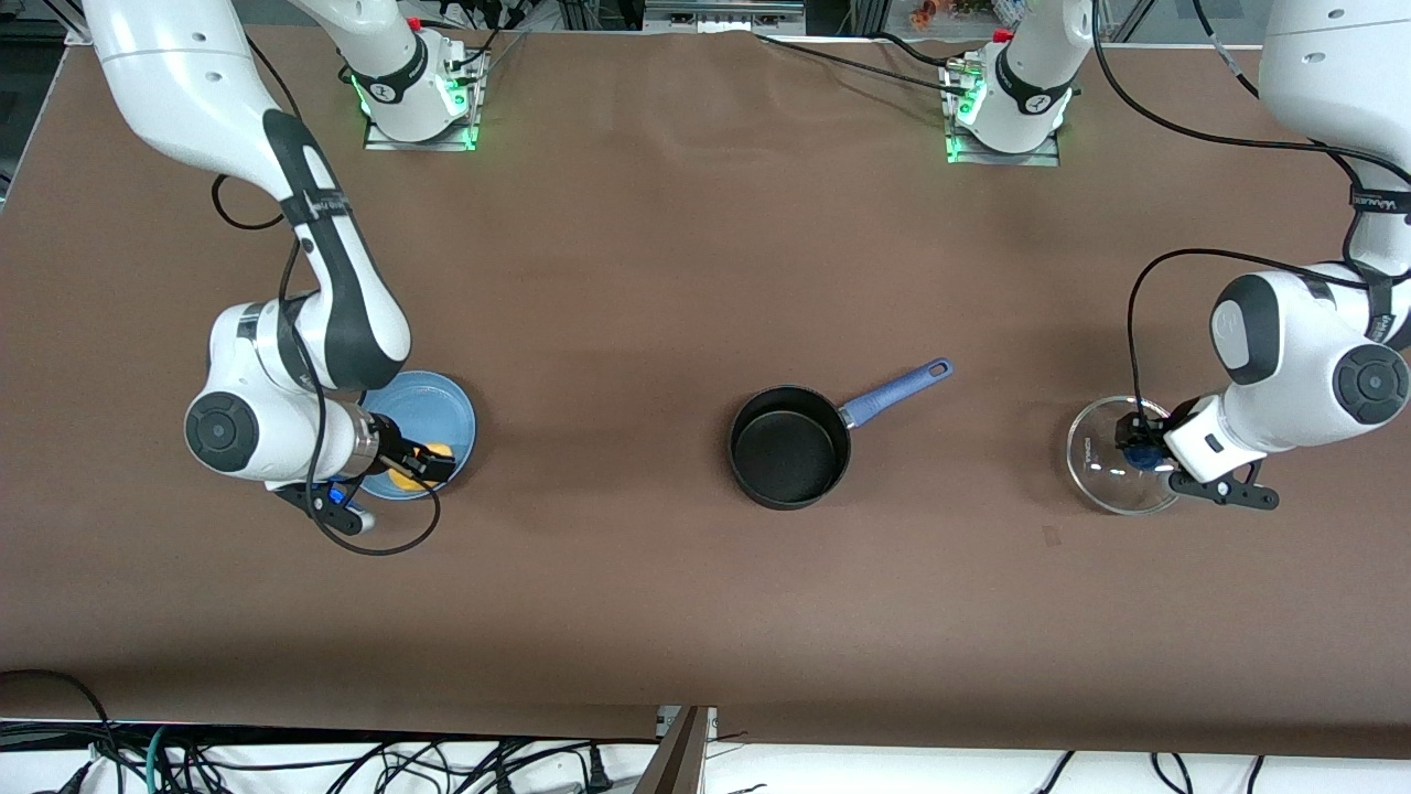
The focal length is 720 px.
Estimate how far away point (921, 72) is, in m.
1.296
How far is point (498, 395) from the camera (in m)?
1.112
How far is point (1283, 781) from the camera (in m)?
0.949
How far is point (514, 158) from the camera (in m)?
1.252
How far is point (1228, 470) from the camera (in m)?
0.758
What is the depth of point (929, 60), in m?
1.307
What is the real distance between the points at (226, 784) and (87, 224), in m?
0.940
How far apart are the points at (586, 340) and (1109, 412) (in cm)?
81.3
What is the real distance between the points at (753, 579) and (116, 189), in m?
1.259
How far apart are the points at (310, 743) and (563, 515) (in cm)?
44.1
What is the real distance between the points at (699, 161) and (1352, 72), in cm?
85.1
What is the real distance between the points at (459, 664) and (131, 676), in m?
0.449
